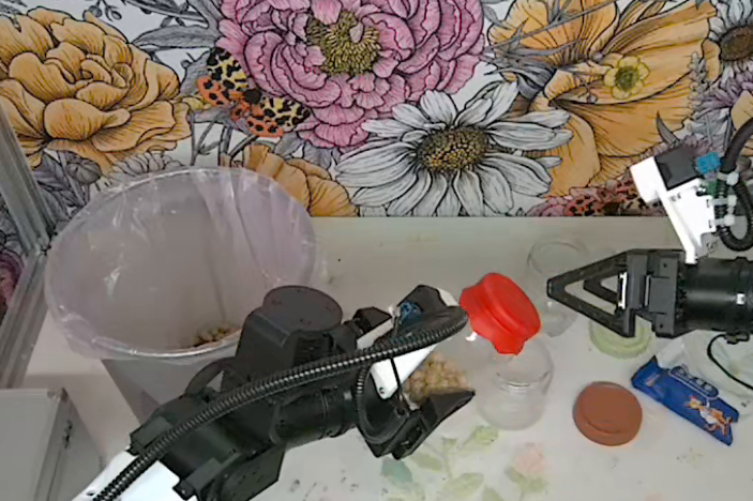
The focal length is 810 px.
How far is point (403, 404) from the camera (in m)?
0.635
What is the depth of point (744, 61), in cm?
106.9
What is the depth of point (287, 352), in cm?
55.0
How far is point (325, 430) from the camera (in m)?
0.622
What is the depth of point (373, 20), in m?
1.020
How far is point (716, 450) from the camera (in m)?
0.995
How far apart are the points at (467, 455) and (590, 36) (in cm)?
55.1
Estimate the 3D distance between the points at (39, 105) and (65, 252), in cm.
38.0
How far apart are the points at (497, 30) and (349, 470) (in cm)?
57.7
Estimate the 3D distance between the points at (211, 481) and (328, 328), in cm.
12.6
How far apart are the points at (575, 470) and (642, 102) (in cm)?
50.6
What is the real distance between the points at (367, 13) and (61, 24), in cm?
38.3
